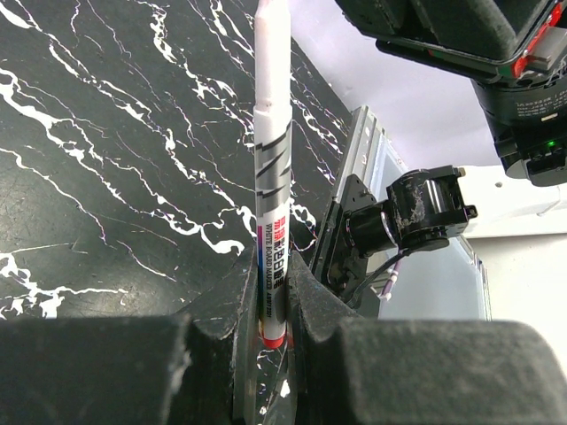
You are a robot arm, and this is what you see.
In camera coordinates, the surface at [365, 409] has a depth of 30 millimeters.
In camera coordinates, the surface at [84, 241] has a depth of 233 millimeters.
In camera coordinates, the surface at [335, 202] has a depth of 470 millimeters.
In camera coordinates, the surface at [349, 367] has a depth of 34 millimeters.
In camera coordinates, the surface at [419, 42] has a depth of 113 millimeters.
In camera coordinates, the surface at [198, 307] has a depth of 86 millimeters.
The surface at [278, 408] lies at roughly 304 millimeters from the camera.
